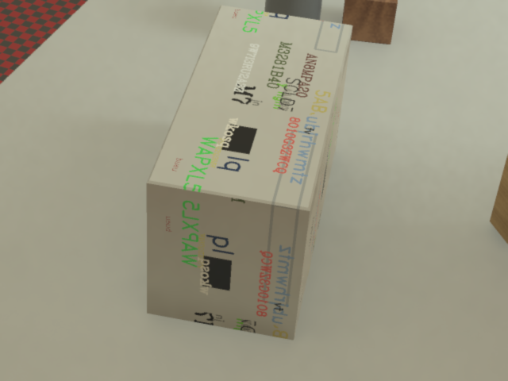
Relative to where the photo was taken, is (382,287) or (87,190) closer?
(382,287)

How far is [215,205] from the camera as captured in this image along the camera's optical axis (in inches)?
16.07

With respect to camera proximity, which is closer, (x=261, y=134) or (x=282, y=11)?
(x=261, y=134)

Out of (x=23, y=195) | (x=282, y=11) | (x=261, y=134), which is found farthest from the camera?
(x=282, y=11)

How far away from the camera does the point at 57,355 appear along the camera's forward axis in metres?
0.435

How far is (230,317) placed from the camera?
17.53 inches

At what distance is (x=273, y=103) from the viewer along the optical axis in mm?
449

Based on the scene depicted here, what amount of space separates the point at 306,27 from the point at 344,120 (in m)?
0.082

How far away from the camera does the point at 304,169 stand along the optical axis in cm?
41.8

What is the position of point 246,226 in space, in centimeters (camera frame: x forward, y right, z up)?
(41.2, -0.3, -1.3)

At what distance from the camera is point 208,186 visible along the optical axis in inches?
16.02

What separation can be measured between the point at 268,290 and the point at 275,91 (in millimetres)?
83

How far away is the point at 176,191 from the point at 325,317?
0.307 ft

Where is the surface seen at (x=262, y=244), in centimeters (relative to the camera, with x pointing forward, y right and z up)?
(41.7, 0.3, -2.0)

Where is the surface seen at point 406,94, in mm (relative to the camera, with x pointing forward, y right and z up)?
(584, 81, 51)

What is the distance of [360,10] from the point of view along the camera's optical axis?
60.6 cm

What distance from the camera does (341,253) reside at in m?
0.488

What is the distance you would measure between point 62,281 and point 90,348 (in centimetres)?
3.9

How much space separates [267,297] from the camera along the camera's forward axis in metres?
0.434

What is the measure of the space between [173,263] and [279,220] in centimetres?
5.1

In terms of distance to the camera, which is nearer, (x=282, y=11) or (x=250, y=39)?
(x=250, y=39)

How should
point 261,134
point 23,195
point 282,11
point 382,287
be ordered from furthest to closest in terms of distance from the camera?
point 282,11
point 23,195
point 382,287
point 261,134

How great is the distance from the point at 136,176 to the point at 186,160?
0.349 feet
